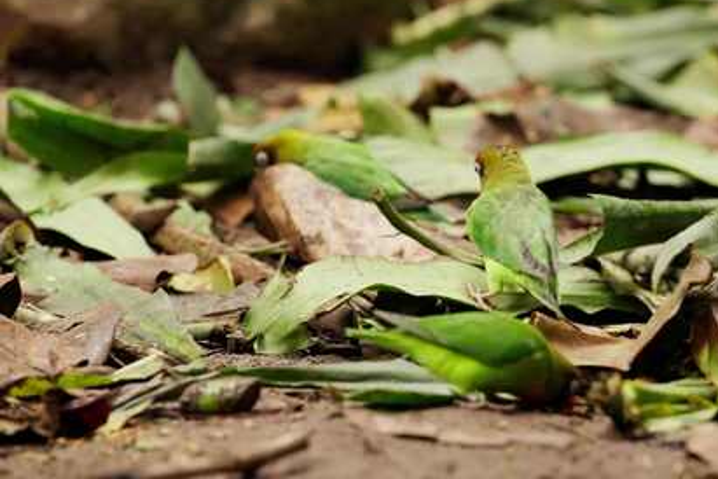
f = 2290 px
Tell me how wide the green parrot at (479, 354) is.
5 centimetres
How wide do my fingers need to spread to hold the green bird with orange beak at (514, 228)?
5 centimetres
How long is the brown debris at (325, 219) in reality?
14 centimetres
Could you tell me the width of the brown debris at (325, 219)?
6 centimetres
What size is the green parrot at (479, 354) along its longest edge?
13 centimetres
